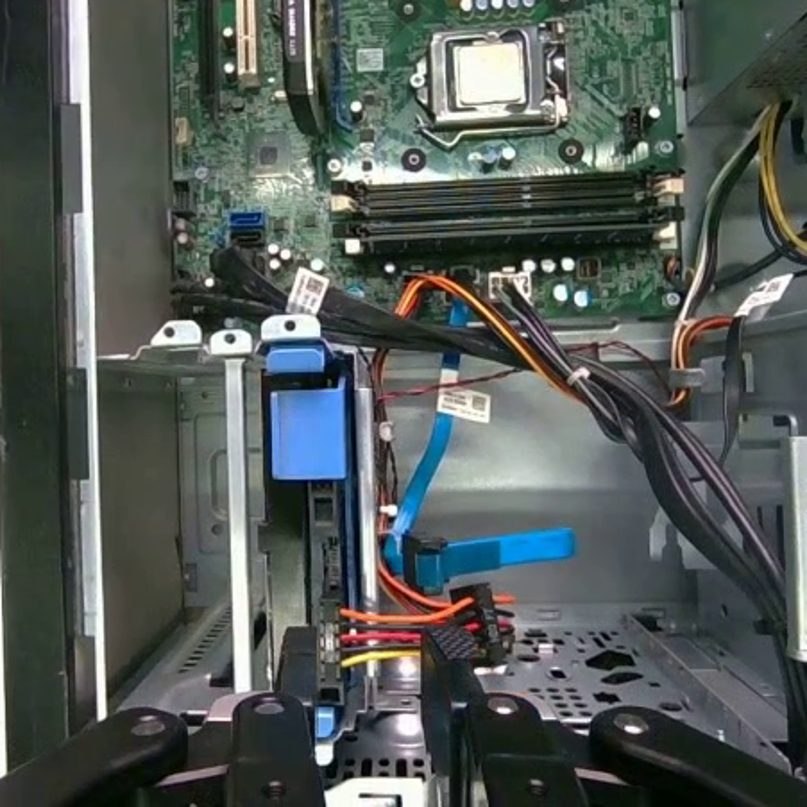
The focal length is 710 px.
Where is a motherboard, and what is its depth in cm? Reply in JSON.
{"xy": [396, 113], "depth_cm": 35.1}
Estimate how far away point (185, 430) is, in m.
0.368
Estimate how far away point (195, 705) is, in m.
0.233
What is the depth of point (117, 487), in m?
0.272
